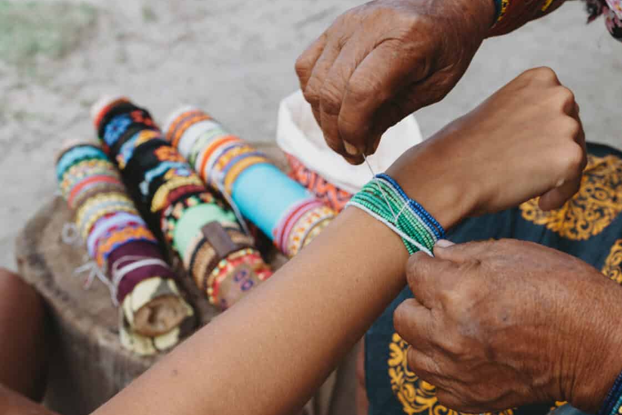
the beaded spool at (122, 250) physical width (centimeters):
6.4
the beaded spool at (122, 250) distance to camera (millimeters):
1338
